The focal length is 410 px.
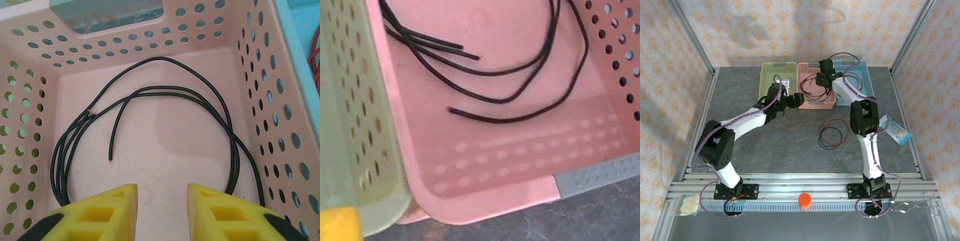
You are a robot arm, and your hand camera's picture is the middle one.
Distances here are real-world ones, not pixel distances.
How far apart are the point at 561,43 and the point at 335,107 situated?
0.612 ft

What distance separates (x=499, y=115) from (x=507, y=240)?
0.081 meters

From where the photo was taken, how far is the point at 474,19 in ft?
1.015

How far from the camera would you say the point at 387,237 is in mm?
236

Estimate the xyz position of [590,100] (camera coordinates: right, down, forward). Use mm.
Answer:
(89, -16, 324)

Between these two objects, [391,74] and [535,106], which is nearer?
[391,74]

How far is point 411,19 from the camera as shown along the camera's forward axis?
0.945 feet

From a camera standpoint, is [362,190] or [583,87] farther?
[583,87]

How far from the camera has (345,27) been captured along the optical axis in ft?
0.703

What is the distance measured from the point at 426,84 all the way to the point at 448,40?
4.2cm

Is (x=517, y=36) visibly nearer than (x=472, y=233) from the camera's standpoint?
No

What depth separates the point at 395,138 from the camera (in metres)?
0.169

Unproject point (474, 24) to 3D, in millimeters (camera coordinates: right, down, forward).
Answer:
(-4, -74, 308)

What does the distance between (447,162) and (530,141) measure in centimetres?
6.4

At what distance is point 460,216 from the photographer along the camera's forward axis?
0.165 metres

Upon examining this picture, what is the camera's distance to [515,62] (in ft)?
1.010

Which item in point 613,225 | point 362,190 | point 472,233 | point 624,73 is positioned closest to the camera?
point 362,190

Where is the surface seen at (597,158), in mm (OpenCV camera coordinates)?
(88, 28, 305)

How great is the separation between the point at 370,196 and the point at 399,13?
0.450 feet

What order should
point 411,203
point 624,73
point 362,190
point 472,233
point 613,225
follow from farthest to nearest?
1. point 624,73
2. point 613,225
3. point 472,233
4. point 362,190
5. point 411,203

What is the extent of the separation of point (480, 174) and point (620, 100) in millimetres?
136

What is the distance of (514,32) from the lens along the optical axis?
0.320 meters

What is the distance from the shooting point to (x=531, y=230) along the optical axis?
26.8 cm
